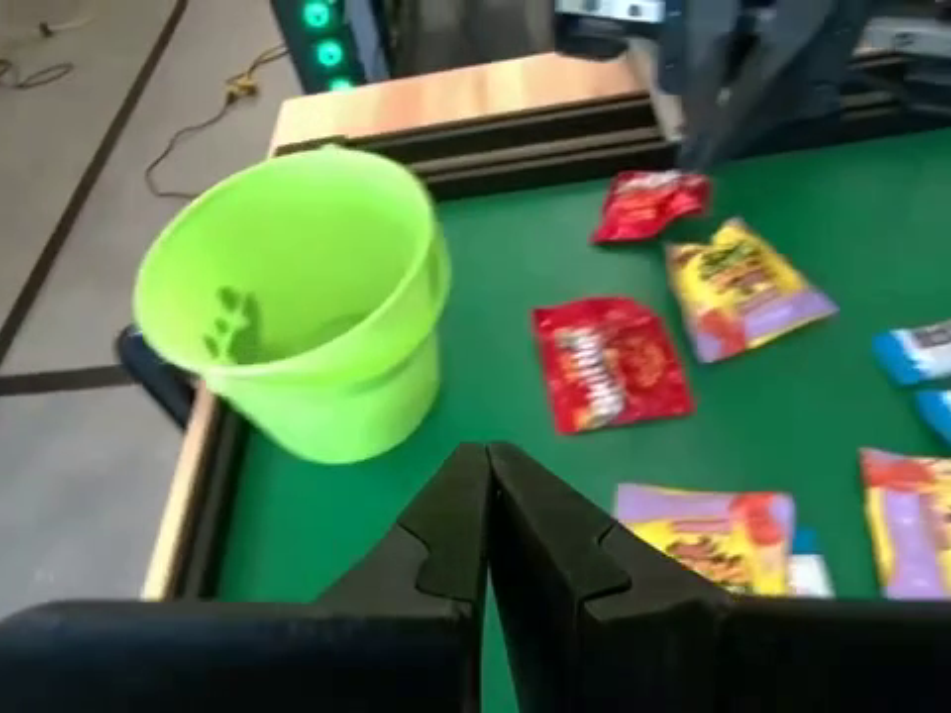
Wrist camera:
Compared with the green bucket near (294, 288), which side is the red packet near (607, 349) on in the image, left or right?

right

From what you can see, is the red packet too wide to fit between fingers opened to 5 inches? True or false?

false

